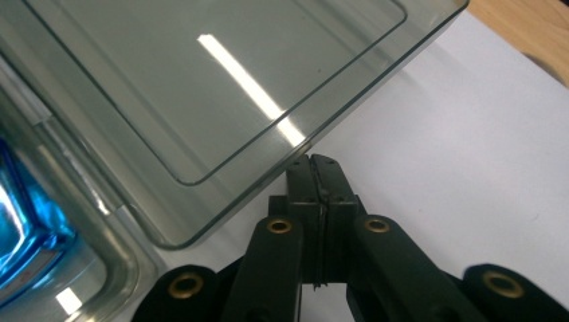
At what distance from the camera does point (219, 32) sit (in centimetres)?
13.3

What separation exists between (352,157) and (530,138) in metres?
0.09

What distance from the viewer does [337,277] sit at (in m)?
0.08

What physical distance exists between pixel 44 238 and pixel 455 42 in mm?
191

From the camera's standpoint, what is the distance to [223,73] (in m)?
0.13

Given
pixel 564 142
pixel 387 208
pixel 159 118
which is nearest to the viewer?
pixel 159 118

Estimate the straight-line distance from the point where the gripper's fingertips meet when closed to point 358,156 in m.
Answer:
0.03

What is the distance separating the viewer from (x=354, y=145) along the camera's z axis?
124 millimetres

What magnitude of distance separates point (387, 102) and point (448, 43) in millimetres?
54

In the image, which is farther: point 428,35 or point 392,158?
point 428,35

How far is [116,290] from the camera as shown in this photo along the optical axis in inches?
3.09

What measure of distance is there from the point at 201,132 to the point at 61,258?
5.8cm

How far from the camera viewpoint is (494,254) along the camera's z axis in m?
0.11

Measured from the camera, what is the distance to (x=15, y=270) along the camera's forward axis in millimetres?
77

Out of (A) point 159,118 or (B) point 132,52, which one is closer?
(A) point 159,118

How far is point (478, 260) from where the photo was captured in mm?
113

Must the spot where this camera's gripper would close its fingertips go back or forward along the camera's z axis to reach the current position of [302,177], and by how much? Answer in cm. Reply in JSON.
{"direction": "back", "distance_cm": 2.0}

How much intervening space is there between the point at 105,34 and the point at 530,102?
0.659 ft

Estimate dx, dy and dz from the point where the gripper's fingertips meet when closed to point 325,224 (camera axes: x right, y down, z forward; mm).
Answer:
(2, 11, -33)

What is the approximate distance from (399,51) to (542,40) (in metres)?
0.12

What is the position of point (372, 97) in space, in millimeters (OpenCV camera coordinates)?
(40, -29, 133)

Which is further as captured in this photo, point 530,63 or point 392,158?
point 530,63

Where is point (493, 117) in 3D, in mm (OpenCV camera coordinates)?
(99, -21, 137)

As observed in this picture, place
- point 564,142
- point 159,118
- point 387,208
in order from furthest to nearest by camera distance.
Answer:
point 564,142, point 387,208, point 159,118

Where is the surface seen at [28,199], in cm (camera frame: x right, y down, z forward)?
(-7.2, 1.1, 8.2)

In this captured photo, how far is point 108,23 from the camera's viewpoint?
0.13m

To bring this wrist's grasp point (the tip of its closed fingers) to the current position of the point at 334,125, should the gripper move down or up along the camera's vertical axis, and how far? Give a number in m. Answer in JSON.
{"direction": "up", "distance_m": 0.022}
